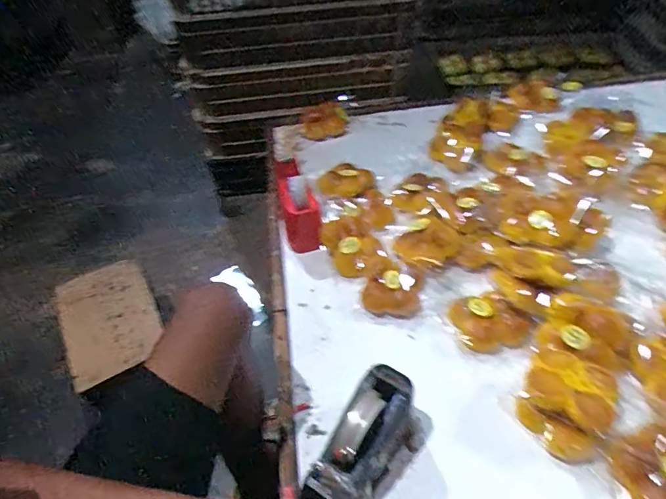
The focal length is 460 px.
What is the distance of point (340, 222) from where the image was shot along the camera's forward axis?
0.937 metres

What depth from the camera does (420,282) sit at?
2.722 ft

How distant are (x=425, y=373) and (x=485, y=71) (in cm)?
141.0

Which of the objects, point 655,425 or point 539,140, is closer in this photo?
point 655,425

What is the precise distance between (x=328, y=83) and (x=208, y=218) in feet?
1.658

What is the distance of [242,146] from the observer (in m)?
1.241

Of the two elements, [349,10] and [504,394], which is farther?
[349,10]

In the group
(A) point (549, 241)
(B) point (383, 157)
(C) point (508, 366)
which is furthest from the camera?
(B) point (383, 157)

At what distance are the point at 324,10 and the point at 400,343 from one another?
774mm

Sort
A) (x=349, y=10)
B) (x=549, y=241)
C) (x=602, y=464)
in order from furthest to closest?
(x=349, y=10)
(x=549, y=241)
(x=602, y=464)

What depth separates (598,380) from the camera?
0.629m

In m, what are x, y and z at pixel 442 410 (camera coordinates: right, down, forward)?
(0.162, 0.240, 0.685)

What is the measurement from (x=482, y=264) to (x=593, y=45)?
1344mm

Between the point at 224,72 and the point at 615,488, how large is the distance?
1075mm

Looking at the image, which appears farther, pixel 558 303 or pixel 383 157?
pixel 383 157

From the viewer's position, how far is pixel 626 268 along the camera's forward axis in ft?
2.743

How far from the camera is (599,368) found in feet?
2.126

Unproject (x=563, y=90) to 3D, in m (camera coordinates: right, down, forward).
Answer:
(0.596, -0.411, 1.194)

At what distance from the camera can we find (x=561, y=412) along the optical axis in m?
0.622

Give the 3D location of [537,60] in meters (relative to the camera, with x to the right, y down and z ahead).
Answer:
(0.777, -0.720, 1.753)

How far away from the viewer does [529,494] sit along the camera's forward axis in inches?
24.08

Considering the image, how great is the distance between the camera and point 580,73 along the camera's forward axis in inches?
67.83

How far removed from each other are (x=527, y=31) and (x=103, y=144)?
1516mm
